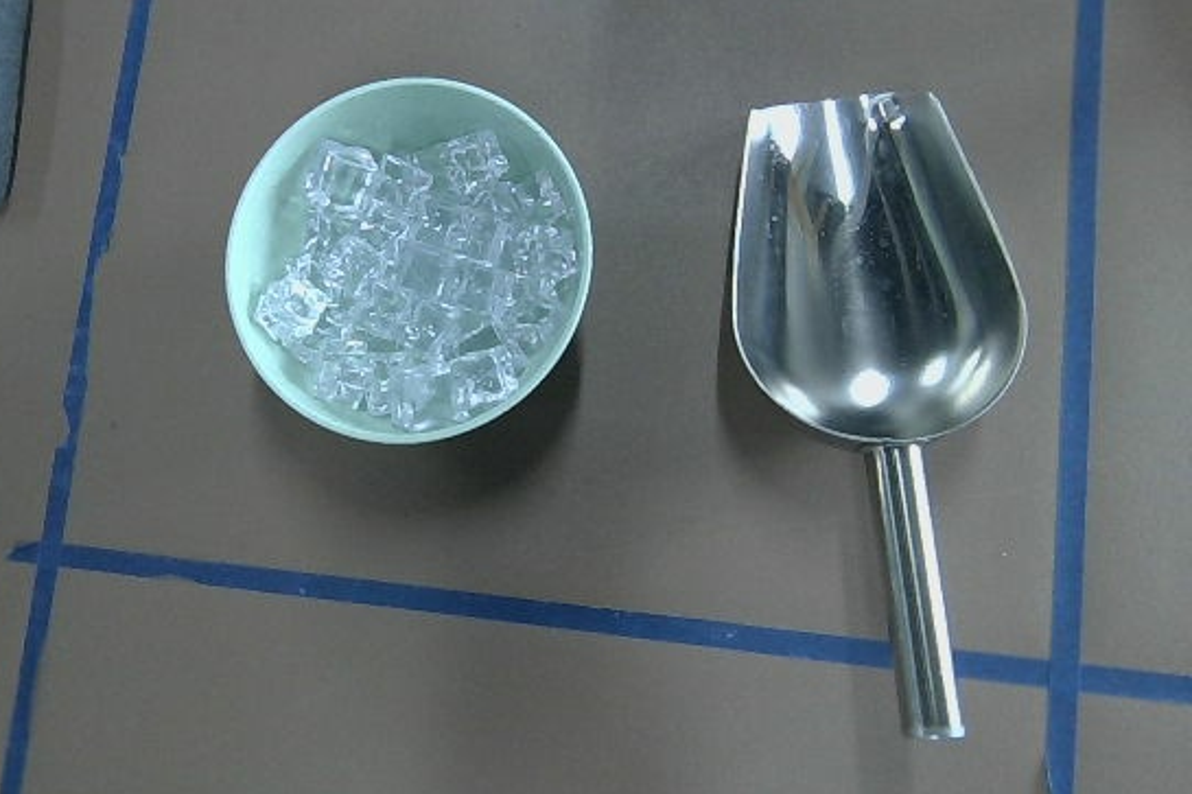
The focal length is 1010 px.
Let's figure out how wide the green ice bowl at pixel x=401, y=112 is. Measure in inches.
5.3
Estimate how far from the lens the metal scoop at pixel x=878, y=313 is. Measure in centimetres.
36.8
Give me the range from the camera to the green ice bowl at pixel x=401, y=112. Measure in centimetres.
38.4
